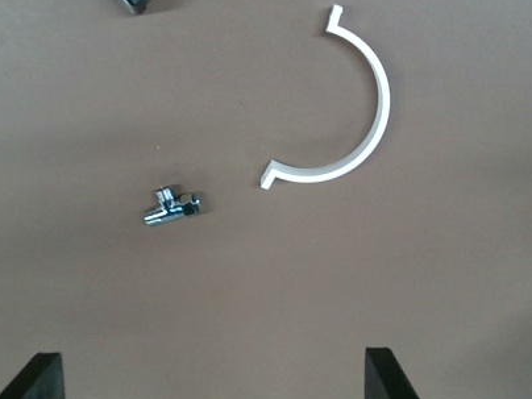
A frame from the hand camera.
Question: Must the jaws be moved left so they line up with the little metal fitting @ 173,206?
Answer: yes

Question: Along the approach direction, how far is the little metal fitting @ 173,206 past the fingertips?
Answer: 37.4 centimeters

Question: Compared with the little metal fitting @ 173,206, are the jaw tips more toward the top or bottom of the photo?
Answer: bottom

